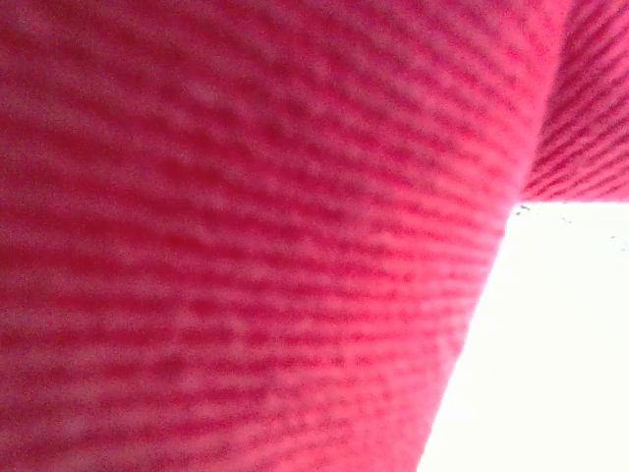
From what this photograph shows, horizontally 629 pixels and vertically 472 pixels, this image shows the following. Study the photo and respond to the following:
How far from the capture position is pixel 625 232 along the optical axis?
0.060m
